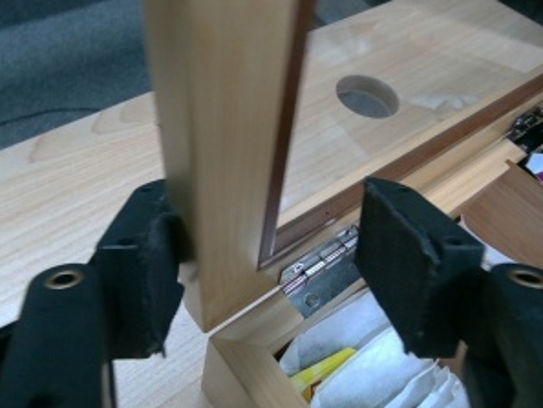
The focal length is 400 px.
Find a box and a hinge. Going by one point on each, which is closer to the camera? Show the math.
Box: at (436, 77), depth ≈ 33.0 cm
Hinge: at (322, 273), depth ≈ 13.1 cm
Compare the depths: 13.1 < 33.0
Closer to the camera: hinge
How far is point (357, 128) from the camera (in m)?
0.28
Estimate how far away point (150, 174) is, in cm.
23.8
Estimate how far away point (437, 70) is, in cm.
33.7
